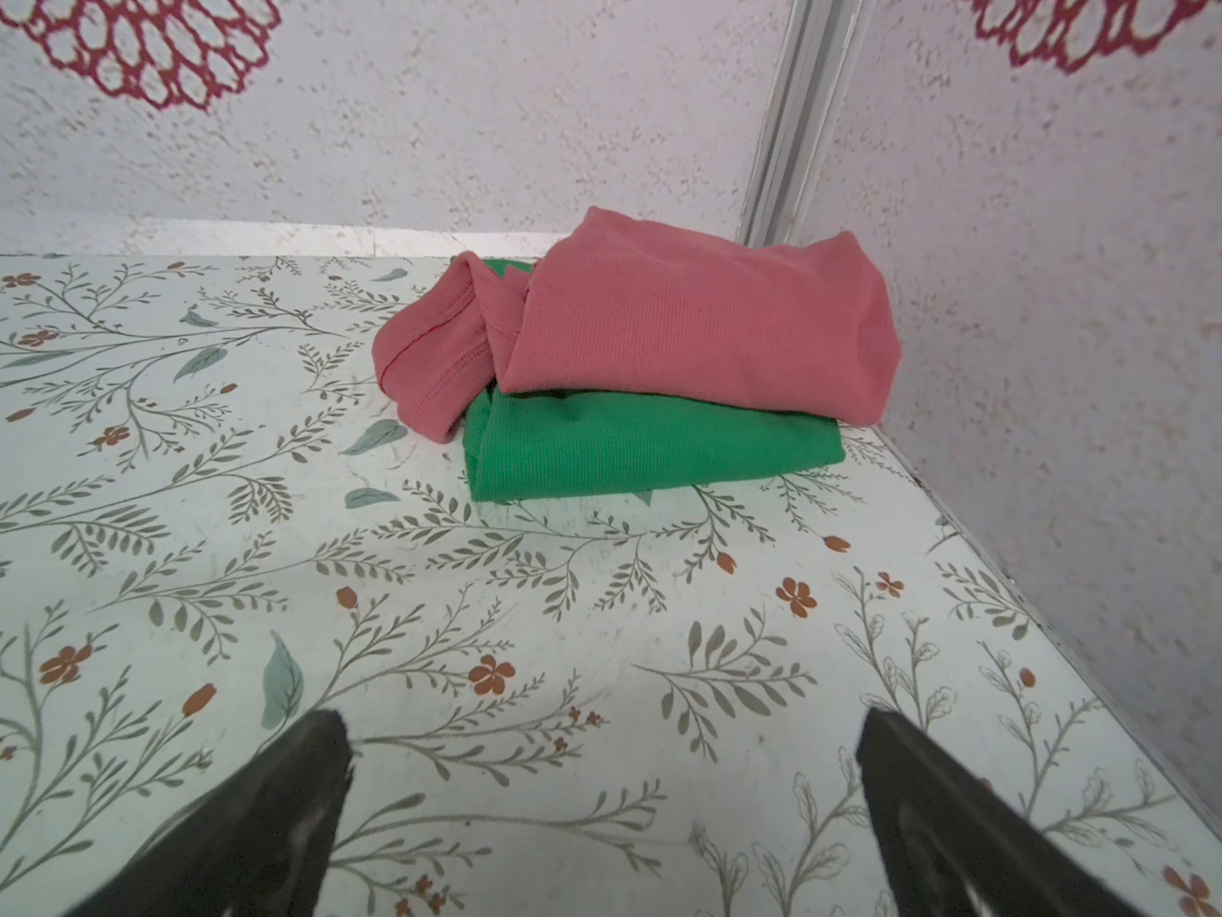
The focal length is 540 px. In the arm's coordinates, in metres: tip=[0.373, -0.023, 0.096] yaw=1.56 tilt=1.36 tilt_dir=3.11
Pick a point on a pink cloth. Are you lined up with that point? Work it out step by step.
Pink cloth: at (646, 307)
Where the gripper would land if lowered vertically: (576, 892)
Offset right in the image ≈ 0.021 m
Offset up in the image ≈ 0.176 m
Image right, in the arm's axes = (cos(yaw), sin(yaw)) = (cos(1.56), sin(1.56)) = (0.011, 1.000)
Image up, in the arm's axes = (-sin(yaw), cos(yaw)) = (-1.000, 0.011)
Move = offset right × image right + offset up × image up = 0.021 × (0.011, 1.000) + 0.176 × (-1.000, 0.011) = (-0.176, 0.023) m
Goal = tip + move = (0.373, -0.023) + (-0.176, 0.023) = (0.197, 0.000) m
Distance to move = √((-0.176)² + 0.023²) = 0.177 m
Lined up (within 0.02 m)? 0.177 ≥ 0.02, so no
